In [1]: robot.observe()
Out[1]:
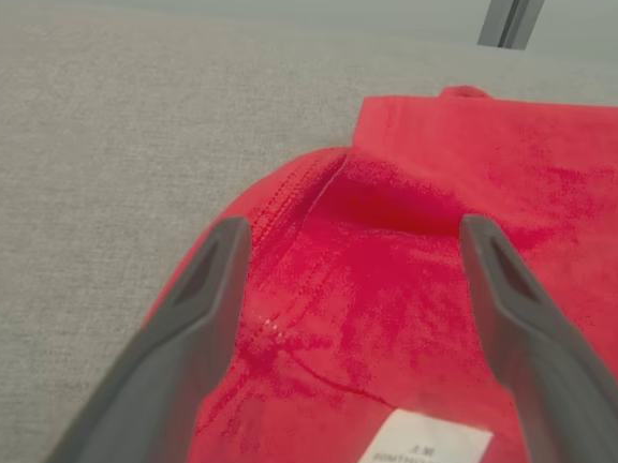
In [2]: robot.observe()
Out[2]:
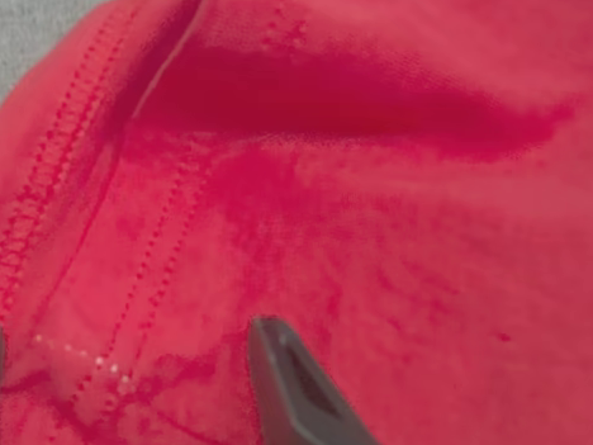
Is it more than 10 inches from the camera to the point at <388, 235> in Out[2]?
no
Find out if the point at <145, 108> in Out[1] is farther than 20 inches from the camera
no
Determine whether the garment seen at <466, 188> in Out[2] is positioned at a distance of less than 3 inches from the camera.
no
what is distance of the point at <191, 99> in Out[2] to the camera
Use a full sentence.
The point at <191, 99> in Out[2] has a depth from the camera of 4.6 inches.
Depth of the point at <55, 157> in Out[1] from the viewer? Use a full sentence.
The point at <55, 157> in Out[1] has a depth from the camera of 8.6 inches.
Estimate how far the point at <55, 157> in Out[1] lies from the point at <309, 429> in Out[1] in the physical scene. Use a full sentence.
The point at <309, 429> in Out[1] and the point at <55, 157> in Out[1] sit about 5.9 inches from each other.
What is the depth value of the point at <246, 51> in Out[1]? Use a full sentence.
Looking through the camera, the point at <246, 51> in Out[1] is about 12.1 inches away.
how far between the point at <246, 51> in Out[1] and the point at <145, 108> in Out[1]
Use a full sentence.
Taking depth into account, the point at <246, 51> in Out[1] and the point at <145, 108> in Out[1] are 3.3 inches apart.
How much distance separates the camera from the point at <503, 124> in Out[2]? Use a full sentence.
The distance between the lens and the point at <503, 124> in Out[2] is 5.0 inches.
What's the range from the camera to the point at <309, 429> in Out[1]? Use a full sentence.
Along the camera's viewing axis, the point at <309, 429> in Out[1] is 5.7 inches out.
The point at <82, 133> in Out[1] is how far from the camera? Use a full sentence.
The estimated depth of the point at <82, 133> in Out[1] from the camera is 9.2 inches.
